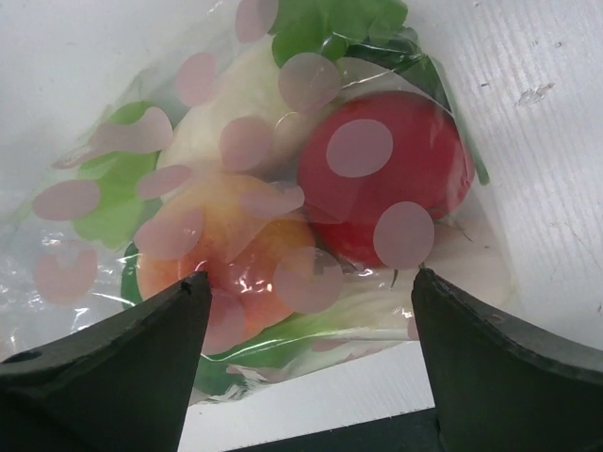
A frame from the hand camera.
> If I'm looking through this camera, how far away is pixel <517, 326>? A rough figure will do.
Estimated at 9cm.
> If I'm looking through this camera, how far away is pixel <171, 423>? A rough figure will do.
11cm or so.
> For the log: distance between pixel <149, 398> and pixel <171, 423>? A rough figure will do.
Roughly 2cm in a straight line.
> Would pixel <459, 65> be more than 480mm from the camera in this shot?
Nope.
